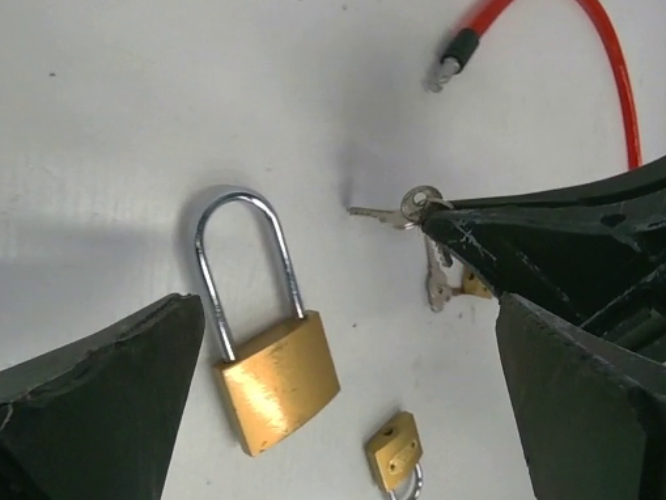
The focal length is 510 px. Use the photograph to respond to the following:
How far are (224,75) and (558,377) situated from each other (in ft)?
0.586

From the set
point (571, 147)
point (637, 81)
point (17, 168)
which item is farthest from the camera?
point (637, 81)

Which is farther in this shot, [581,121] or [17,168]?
[581,121]

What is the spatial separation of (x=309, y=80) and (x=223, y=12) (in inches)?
2.04

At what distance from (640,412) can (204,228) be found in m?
0.171

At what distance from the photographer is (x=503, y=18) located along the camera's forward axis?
0.367m

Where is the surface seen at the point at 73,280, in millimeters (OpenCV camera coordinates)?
(-92, 11, 184)

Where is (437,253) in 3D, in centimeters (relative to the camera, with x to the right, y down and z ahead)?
(6.8, 0.2, 33.0)

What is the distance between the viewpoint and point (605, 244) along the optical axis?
0.192 metres

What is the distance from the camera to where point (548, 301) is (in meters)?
0.219

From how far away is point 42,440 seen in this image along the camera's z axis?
0.077 m

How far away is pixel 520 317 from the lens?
12.8 cm

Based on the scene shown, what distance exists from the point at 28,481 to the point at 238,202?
0.164 meters

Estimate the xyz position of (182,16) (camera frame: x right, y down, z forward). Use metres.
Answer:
(-0.060, -0.093, 0.204)

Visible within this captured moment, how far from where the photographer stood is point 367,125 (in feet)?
0.915

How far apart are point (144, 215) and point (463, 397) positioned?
0.262 meters

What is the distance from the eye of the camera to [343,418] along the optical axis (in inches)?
11.12

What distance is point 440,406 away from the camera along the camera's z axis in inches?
13.57

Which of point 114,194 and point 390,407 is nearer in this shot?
point 114,194

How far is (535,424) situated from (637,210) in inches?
4.37

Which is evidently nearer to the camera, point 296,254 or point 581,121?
point 296,254

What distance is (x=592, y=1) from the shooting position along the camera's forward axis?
1.488 feet

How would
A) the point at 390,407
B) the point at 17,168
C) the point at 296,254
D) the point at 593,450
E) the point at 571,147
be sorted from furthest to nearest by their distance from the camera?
1. the point at 571,147
2. the point at 390,407
3. the point at 296,254
4. the point at 17,168
5. the point at 593,450
